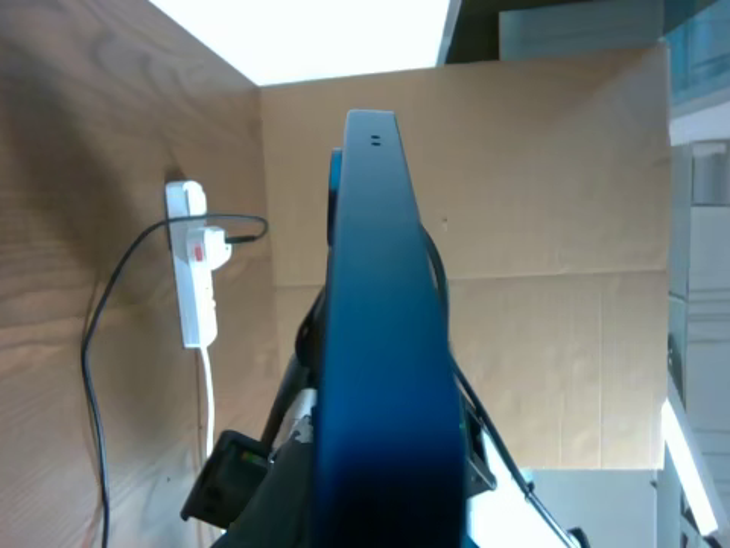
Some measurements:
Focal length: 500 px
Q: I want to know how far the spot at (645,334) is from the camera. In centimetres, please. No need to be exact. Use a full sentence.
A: The spot at (645,334) lies at roughly 96 cm from the camera.
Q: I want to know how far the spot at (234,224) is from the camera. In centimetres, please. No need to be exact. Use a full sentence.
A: The spot at (234,224) lies at roughly 82 cm from the camera.
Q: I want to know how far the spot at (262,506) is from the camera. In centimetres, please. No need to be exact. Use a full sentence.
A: The spot at (262,506) lies at roughly 6 cm from the camera.
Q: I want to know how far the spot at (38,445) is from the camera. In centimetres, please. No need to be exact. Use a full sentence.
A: The spot at (38,445) lies at roughly 36 cm from the camera.
